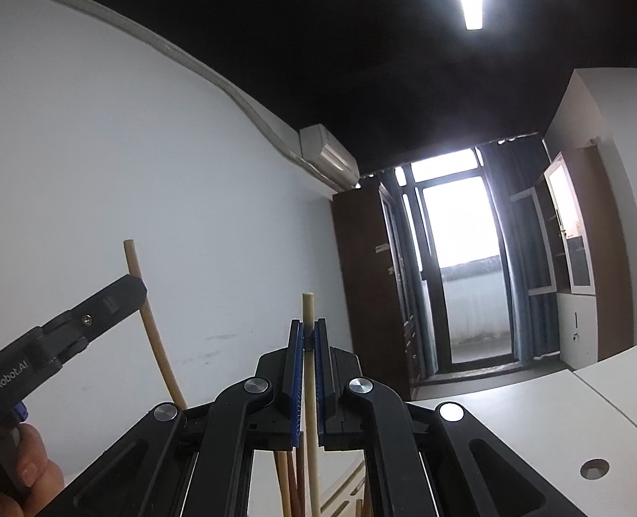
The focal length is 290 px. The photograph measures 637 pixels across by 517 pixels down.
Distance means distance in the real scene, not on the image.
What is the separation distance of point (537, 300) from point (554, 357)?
2.013 ft

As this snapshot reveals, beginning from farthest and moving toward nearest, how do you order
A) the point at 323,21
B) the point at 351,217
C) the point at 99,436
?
the point at 351,217 → the point at 323,21 → the point at 99,436

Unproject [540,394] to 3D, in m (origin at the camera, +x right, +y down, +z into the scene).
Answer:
(0.541, 0.329, 0.485)

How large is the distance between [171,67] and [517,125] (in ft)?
9.737

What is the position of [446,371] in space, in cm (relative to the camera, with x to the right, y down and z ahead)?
(138.2, 121.3, 271.6)

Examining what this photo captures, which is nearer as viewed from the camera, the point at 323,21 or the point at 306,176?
the point at 323,21

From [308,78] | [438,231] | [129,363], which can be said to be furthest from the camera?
[438,231]

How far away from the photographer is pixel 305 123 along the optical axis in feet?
6.856

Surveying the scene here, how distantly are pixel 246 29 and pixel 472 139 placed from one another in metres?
2.369

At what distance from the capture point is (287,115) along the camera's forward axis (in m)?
1.878

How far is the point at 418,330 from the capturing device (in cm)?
262.6

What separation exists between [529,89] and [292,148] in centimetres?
224.1

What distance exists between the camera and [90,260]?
610 mm

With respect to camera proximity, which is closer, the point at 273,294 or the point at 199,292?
the point at 199,292

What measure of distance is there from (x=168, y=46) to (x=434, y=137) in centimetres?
249.0

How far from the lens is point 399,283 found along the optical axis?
2.139 m

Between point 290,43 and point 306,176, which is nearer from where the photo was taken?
point 290,43

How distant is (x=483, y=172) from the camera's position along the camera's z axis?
8.488ft

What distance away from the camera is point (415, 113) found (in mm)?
2293

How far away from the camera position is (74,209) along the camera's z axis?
57.6cm

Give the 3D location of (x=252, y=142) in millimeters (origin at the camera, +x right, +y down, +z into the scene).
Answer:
(-361, -639, 1464)

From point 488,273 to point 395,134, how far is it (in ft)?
5.540

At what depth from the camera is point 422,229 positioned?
2.936 metres
